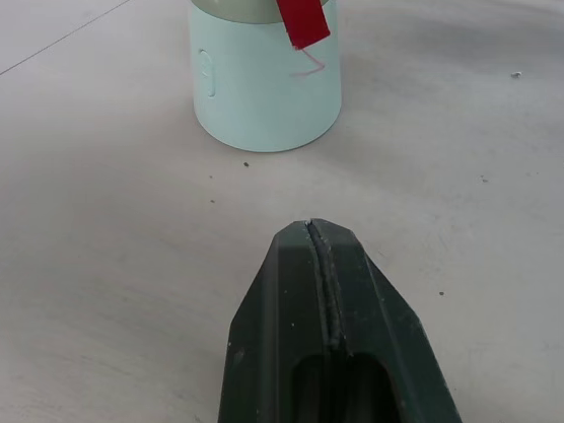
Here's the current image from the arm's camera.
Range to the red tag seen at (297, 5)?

The red tag seen at (297, 5) sits about 138 millimetres away.

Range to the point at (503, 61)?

The point at (503, 61) sits about 248 millimetres away.

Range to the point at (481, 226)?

The point at (481, 226) sits about 167 millimetres away.

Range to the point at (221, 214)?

The point at (221, 214) sits about 172 millimetres away.

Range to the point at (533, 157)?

The point at (533, 157) sits about 193 millimetres away.

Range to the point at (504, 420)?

The point at (504, 420) sits about 119 millimetres away.

